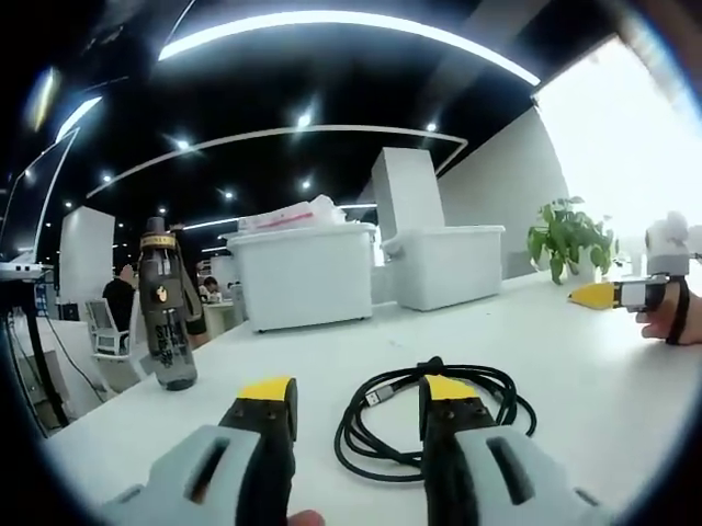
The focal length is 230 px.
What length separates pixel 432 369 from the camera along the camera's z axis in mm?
221

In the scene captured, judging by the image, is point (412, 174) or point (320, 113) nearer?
point (320, 113)

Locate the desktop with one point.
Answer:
(614, 362)

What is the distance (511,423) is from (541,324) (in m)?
0.289

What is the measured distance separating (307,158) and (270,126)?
1.002 metres

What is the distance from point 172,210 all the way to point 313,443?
17.764 feet

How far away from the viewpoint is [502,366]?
21.8 centimetres

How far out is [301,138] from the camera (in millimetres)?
2855

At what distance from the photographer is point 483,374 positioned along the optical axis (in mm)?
189

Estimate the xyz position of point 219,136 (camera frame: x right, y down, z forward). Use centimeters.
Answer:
(-184.9, -173.5, 230.1)

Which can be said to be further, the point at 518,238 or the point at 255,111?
the point at 518,238

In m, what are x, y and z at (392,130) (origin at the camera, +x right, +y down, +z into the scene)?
(0.424, -1.748, 2.588)

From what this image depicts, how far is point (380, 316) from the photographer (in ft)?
2.288

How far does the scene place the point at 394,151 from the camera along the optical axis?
9.584 ft

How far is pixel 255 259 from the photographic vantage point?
1.911 feet

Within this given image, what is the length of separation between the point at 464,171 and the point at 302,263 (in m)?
3.820

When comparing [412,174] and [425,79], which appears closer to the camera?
[425,79]

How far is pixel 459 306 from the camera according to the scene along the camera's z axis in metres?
0.641
